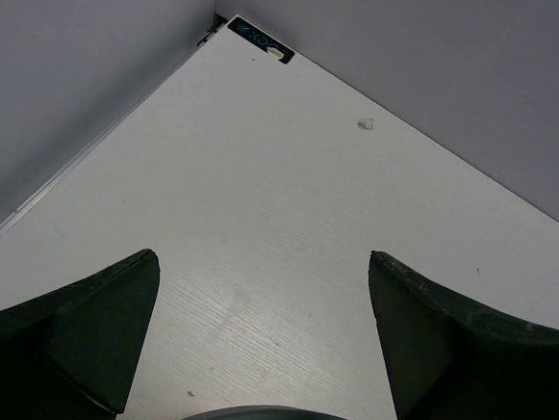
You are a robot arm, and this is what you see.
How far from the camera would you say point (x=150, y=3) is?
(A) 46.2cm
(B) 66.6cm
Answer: A
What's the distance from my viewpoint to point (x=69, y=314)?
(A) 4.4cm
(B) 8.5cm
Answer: B
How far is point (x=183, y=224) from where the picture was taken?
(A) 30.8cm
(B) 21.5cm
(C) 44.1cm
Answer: C
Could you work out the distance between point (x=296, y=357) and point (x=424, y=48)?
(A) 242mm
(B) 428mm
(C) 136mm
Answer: B
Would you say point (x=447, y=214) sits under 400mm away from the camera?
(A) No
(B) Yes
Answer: A
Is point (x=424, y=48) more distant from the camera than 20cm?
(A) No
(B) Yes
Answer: B
